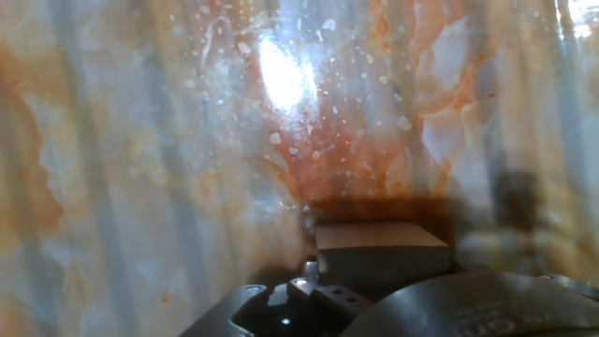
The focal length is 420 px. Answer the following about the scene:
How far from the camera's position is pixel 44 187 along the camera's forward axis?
243mm

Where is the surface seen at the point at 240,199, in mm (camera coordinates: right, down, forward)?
(-38, 17, 245)

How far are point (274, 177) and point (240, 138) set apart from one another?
3.0 cm

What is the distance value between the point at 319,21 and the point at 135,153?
12.9 centimetres

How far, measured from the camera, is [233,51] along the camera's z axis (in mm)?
238

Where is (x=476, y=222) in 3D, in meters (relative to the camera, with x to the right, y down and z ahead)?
(0.100, 0.030, 0.247)

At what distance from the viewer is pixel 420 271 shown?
0.168 metres

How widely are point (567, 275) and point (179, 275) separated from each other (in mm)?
228

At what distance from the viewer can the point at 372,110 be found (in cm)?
24.1

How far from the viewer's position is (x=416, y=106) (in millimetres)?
241

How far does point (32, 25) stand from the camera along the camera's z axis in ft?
0.775

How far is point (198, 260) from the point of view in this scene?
247 mm

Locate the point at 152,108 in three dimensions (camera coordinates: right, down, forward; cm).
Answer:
(-8.7, -3.5, 24.0)

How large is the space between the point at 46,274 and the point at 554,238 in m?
0.297

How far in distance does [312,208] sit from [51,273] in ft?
0.514

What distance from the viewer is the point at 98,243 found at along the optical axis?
0.246 metres

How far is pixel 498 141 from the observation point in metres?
0.243

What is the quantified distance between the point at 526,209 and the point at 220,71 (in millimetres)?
193
